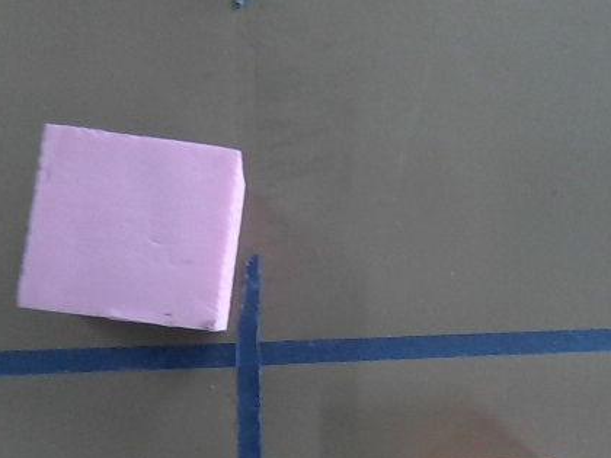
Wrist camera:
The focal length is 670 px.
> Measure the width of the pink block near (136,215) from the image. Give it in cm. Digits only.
6.4
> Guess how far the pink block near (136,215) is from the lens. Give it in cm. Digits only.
21.5
